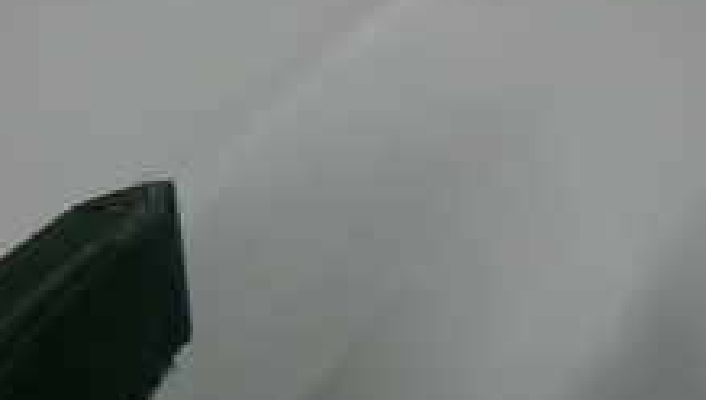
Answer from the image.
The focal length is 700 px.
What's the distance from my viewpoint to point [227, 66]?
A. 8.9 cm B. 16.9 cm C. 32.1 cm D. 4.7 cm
B
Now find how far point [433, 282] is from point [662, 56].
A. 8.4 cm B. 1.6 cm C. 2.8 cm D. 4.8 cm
A
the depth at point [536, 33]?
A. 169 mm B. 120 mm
A
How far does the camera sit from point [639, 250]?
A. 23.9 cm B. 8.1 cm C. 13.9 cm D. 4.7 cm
C
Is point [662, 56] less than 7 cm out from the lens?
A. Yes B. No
B
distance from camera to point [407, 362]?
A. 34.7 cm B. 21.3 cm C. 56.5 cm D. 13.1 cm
D
